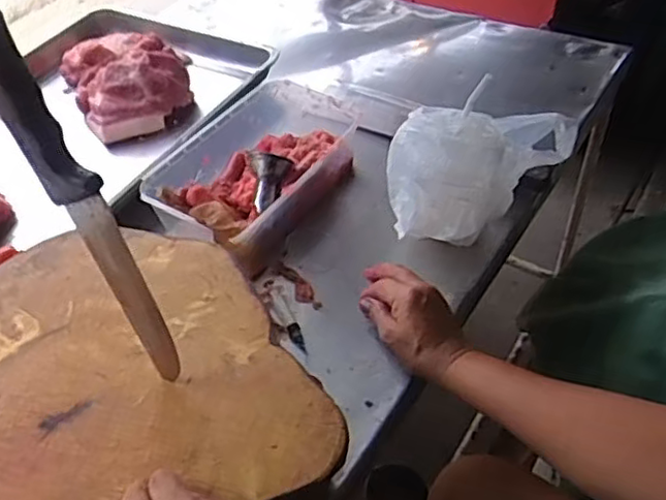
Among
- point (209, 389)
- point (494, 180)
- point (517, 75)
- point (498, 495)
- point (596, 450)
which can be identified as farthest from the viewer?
point (517, 75)

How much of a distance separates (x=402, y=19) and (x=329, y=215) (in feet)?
1.623

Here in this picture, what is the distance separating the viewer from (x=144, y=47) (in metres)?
0.953

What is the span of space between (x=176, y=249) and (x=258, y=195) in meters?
0.135

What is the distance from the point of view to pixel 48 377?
1.844 feet

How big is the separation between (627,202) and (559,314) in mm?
1158

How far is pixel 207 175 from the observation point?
81.0 cm

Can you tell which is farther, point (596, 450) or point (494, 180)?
point (494, 180)

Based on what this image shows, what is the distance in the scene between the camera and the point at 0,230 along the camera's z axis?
82.7 cm

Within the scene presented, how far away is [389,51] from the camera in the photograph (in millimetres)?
1059

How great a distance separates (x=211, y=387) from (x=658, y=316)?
545 millimetres

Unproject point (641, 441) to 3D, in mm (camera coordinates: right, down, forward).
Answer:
(219, 136, 473)

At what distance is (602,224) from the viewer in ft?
5.900

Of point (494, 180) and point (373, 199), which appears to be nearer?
point (494, 180)

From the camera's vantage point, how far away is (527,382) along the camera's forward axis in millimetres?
565

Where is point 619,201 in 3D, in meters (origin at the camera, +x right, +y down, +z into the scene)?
(0.783, -0.131, 1.825)

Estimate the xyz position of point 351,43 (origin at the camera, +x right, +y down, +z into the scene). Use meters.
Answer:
(0.030, -0.335, 1.083)

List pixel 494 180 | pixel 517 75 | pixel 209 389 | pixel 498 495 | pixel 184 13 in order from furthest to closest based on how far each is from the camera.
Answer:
1. pixel 184 13
2. pixel 517 75
3. pixel 498 495
4. pixel 494 180
5. pixel 209 389

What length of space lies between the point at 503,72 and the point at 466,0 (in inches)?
34.11

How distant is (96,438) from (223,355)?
117 millimetres

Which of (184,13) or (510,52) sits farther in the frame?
(184,13)

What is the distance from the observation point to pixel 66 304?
2.039ft

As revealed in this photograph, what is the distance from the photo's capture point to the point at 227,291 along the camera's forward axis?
2.008 ft
